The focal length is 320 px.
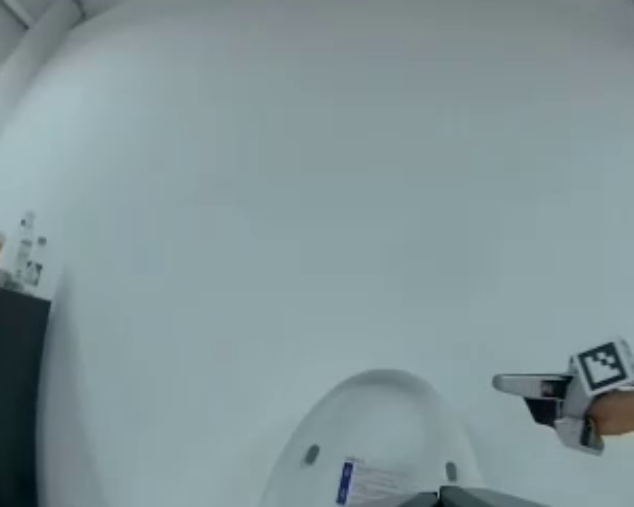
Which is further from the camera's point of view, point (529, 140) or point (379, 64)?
point (379, 64)

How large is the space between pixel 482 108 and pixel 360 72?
384mm

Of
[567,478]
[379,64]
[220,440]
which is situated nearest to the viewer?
[567,478]

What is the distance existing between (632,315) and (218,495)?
44.19 inches

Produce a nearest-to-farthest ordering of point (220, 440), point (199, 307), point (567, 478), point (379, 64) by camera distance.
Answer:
1. point (567, 478)
2. point (220, 440)
3. point (199, 307)
4. point (379, 64)

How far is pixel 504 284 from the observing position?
630 mm

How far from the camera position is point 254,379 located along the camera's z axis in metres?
0.731

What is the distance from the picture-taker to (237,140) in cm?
100.0

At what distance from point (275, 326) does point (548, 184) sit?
76.4 centimetres

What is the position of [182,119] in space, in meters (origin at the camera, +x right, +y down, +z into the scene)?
(-0.459, -0.449, 1.119)

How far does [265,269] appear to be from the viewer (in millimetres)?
818

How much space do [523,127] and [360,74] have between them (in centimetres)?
50.4

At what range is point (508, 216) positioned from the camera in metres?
0.684

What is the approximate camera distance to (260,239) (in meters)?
0.850

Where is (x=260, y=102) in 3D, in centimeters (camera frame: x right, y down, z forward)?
(-18.8, -46.4, 103.5)

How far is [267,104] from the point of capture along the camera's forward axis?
1.023 meters

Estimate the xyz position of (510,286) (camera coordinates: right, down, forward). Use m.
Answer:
(0.424, 0.058, 0.624)

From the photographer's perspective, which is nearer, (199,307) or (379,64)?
(199,307)

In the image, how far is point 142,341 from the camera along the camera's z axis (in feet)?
2.842

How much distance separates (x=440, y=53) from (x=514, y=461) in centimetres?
118.1

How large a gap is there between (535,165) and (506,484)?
0.805 m

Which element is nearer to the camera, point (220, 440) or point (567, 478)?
point (567, 478)

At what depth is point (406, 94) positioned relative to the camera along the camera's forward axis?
89.7cm
